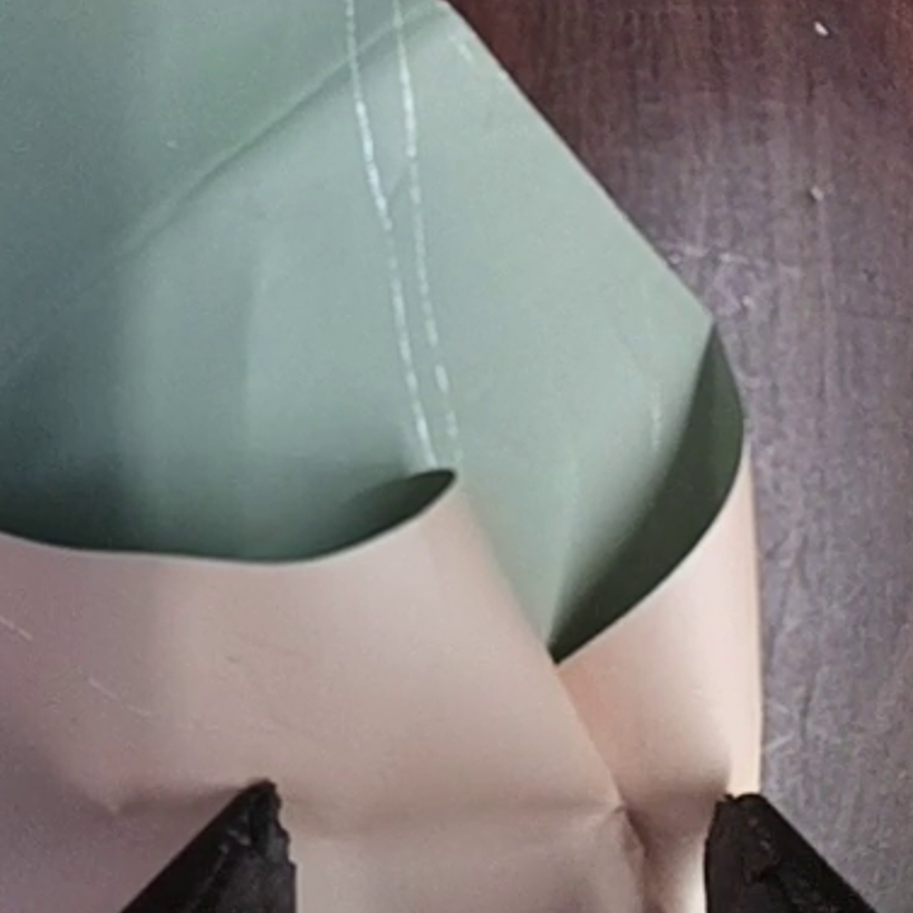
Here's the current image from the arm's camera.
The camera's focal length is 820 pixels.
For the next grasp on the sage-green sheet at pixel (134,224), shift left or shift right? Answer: left
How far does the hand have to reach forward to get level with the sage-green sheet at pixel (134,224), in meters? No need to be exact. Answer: 0.03 meters
